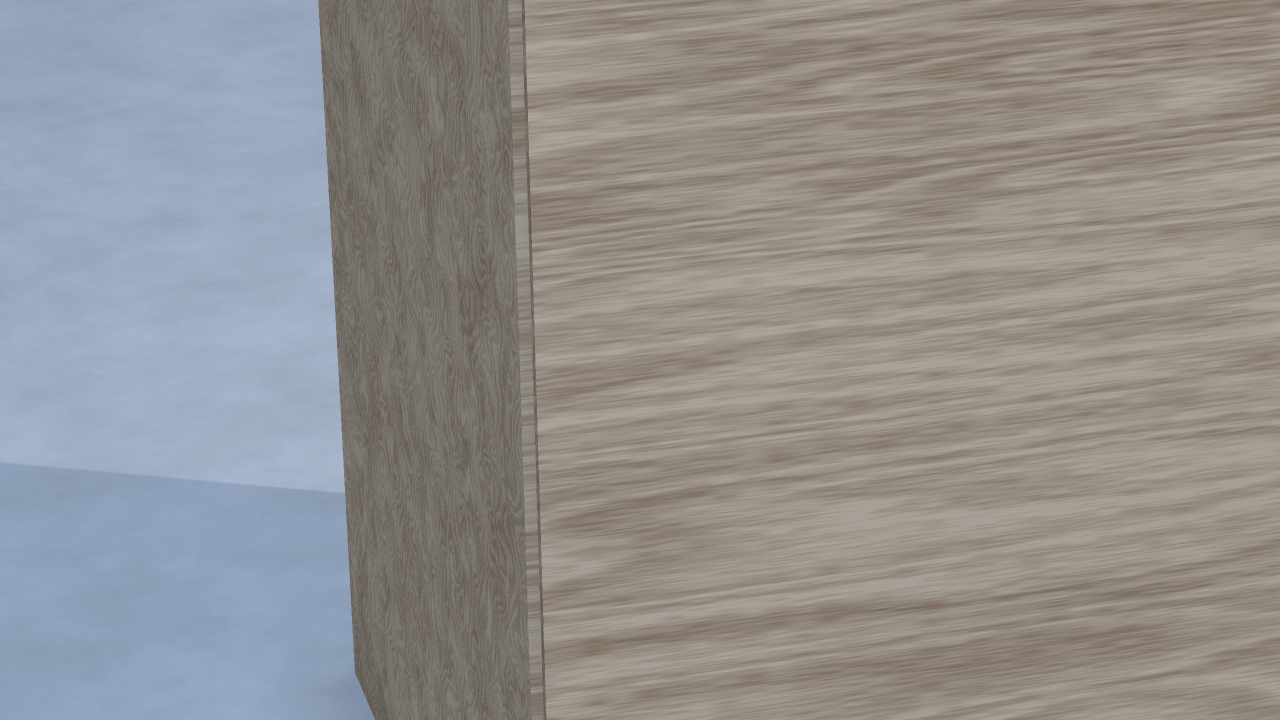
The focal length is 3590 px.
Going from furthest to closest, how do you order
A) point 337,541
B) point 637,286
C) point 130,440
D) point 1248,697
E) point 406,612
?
point 130,440 → point 337,541 → point 406,612 → point 1248,697 → point 637,286

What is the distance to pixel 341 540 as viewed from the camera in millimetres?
1477

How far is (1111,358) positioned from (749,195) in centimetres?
12.8

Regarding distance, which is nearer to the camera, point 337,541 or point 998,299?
point 998,299

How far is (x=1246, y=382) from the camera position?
1067 millimetres

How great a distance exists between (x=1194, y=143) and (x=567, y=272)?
187 millimetres

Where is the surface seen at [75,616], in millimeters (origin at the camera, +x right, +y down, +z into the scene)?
(-223, 101, 1419)

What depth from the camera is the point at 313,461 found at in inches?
60.95

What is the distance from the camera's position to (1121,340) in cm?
105.0

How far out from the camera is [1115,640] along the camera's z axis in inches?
42.93

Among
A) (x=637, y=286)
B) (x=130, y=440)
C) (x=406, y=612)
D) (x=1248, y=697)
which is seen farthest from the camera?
(x=130, y=440)

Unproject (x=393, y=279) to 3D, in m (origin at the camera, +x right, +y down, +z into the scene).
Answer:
(-0.081, -0.027, 1.186)

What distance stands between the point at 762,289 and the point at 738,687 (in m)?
0.13

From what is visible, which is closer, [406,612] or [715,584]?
[715,584]

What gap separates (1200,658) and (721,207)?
225mm

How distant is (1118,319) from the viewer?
1047 mm

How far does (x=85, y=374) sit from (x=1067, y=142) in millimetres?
726

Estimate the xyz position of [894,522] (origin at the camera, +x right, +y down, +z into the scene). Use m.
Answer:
(0.075, 0.048, 1.054)

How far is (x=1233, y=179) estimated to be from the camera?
104.0 cm

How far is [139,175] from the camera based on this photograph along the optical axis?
187.7cm

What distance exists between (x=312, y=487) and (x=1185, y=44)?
60.2 cm

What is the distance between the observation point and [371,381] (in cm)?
125.4
